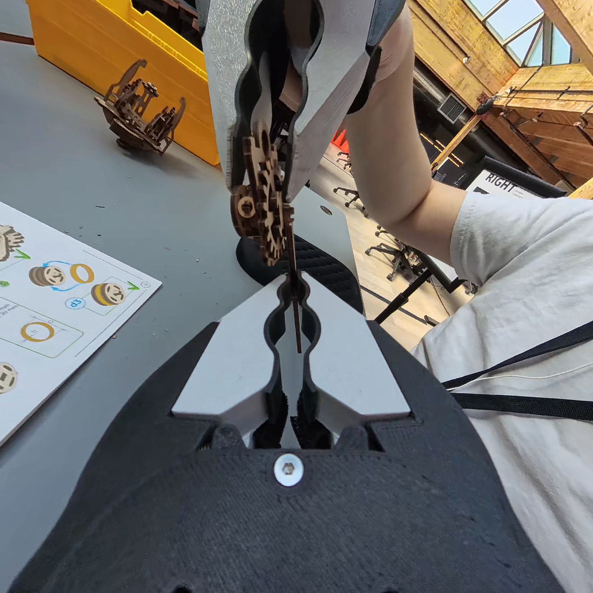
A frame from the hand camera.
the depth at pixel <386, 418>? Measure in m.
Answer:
approx. 0.064 meters
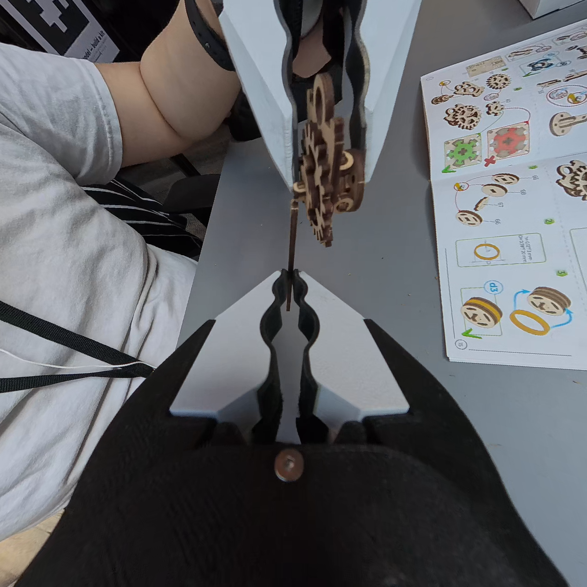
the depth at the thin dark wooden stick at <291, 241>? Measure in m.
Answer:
approx. 0.128 meters
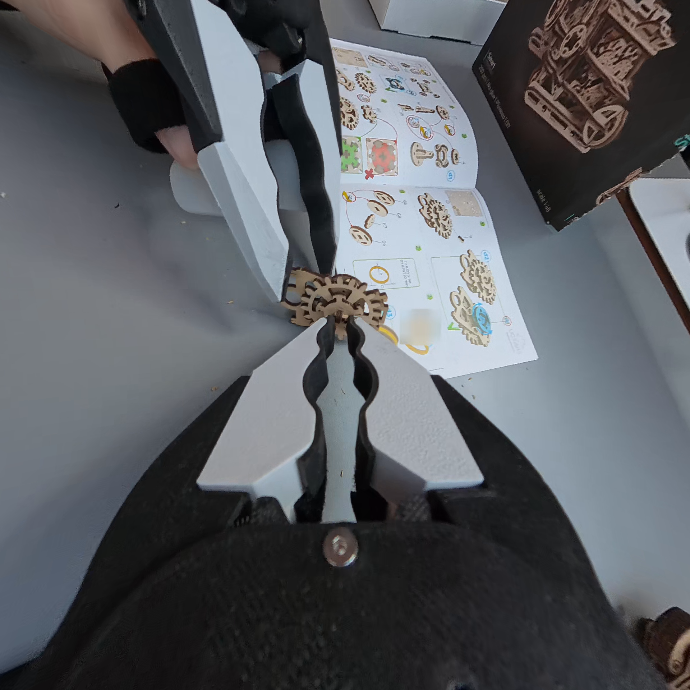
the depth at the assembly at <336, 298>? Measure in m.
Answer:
approx. 0.150 meters
